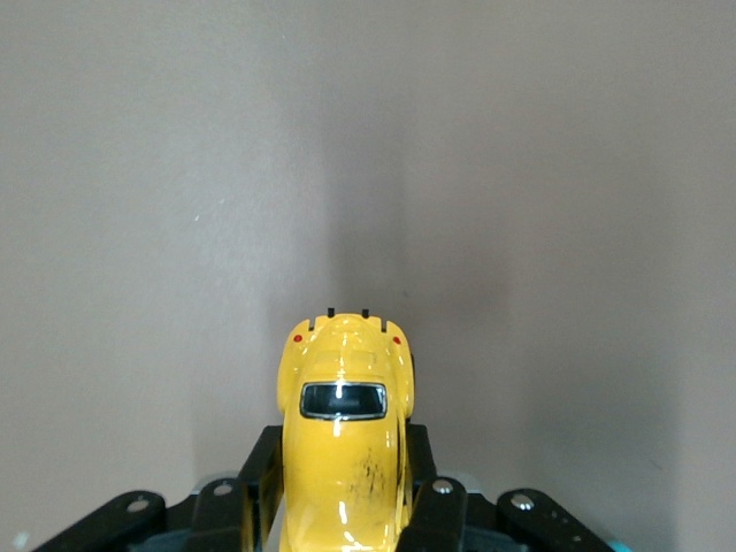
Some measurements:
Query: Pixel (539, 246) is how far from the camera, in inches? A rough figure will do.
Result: It's about 12 inches away.
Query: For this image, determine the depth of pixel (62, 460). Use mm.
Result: Estimated at 265 millimetres.
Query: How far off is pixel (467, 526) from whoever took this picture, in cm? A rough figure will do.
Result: Looks like 11 centimetres.
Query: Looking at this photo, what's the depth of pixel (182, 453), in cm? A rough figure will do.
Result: 27 centimetres.
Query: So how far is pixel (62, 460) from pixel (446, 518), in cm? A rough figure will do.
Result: Best guess: 27 centimetres.
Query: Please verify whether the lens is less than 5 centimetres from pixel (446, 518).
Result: No
